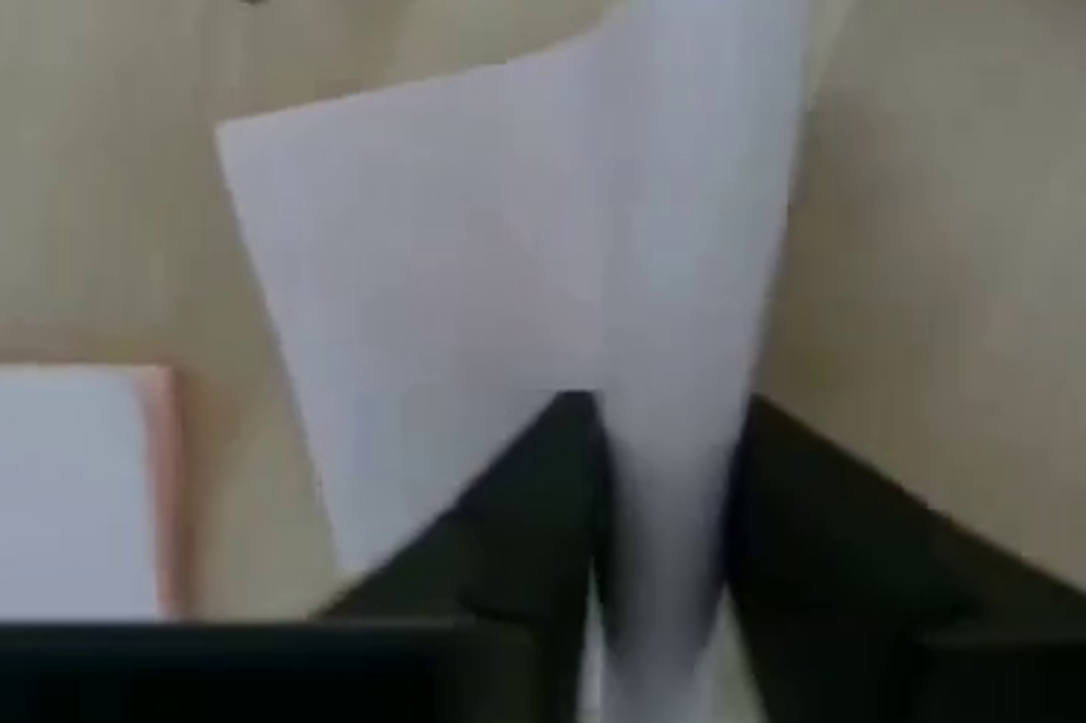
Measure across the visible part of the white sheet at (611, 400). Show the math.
Real span ≈ 6.9 cm
Endpoints: (510, 61), (695, 681)
Span in pixels = √((695 − 510)² + (681 − 61)²) = 647 px
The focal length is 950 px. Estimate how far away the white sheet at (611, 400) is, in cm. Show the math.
Depth = focal length × real span ÷ span in pixels = 950 × 6.9 ÷ 647 = 10.1 cm
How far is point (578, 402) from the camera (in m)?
0.10
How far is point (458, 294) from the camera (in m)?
0.11
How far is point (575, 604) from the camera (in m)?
0.07
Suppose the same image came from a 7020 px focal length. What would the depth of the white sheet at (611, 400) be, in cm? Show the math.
Depth = focal length × real span ÷ span in pixels = 7020 × 6.9 ÷ 647 = 74.9 cm
